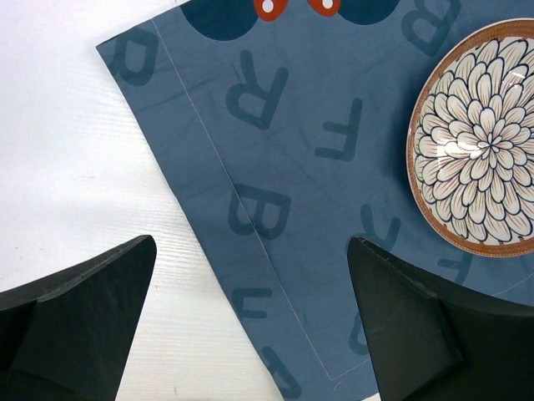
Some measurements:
Input: From fingertips to the patterned plate at (470,152), what's the distance?
Options: 0.09 meters | 0.15 meters | 0.45 meters | 0.26 meters
Output: 0.26 meters
Input: Hey, is the hand aimed at the dark blue letter-printed placemat at (273,123) to within about 0.037 meters?
Options: No | Yes
Output: No
Input: Teleop check — nudging the hand 0.1 meters forward, would it still be short of the dark blue letter-printed placemat at (273,123)?
Options: No | Yes
Output: Yes
